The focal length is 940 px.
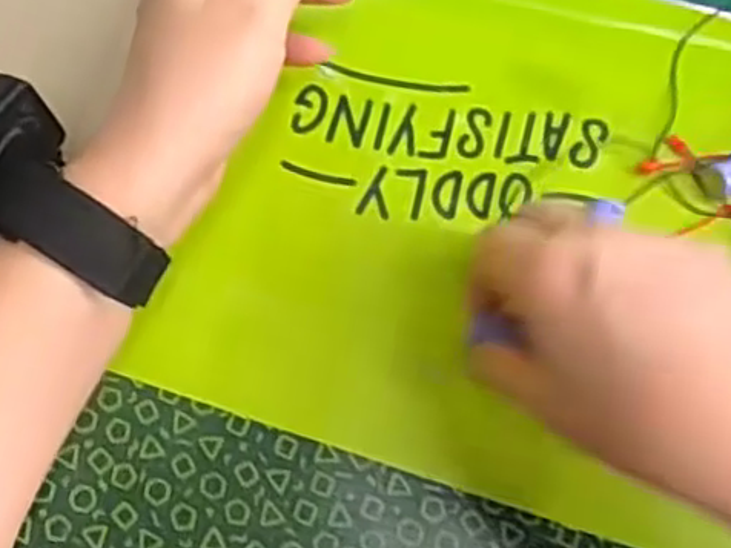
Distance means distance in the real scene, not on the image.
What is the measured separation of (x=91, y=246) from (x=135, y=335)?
3.42 inches

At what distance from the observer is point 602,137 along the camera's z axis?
415 millimetres

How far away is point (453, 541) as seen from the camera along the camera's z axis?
34.4 centimetres

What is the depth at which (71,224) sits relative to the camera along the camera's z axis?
0.275 meters

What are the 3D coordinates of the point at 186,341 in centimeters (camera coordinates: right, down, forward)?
(-6.9, 2.6, 36.0)

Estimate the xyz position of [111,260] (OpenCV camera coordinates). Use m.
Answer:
(-0.076, -0.004, 0.274)

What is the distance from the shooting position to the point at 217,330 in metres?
0.365

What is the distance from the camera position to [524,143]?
40.9cm

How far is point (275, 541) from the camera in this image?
331 millimetres

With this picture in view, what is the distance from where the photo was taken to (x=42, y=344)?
27.6cm

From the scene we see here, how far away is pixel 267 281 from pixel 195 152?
9.5cm

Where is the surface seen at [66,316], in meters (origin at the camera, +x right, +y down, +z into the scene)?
(-0.090, 0.013, 0.279)

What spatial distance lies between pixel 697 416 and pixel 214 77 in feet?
0.539

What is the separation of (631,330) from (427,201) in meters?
0.130

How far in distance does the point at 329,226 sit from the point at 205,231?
5.0 centimetres

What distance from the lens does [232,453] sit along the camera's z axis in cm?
33.9

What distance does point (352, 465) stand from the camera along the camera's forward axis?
34.7 centimetres

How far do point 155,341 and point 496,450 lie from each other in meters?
0.130
